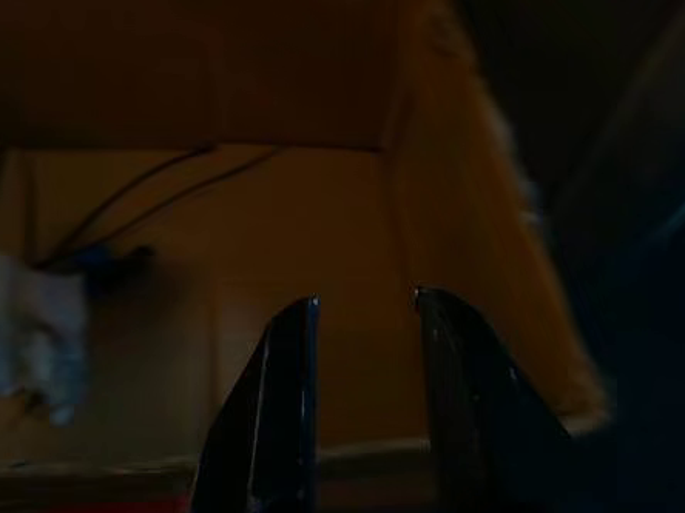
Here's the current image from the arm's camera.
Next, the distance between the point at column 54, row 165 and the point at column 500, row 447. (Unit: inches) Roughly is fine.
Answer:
18 inches
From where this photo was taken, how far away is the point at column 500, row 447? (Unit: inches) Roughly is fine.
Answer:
3 inches
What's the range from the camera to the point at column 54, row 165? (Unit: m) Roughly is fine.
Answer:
0.46 metres
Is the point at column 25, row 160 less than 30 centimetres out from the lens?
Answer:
nope
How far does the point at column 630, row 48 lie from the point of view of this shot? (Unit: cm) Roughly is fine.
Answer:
42 centimetres
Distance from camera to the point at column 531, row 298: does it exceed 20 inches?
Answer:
nope
